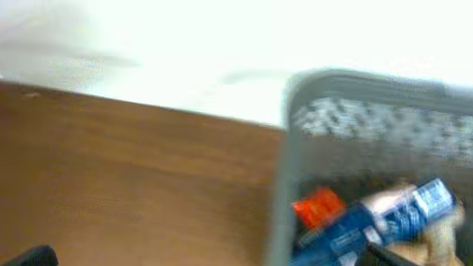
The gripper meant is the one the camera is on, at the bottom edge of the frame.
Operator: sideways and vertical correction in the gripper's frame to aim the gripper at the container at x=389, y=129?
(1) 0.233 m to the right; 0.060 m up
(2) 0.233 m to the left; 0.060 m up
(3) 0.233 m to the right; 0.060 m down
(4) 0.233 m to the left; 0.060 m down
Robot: (3)
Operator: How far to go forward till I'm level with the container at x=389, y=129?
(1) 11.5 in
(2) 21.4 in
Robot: (1)
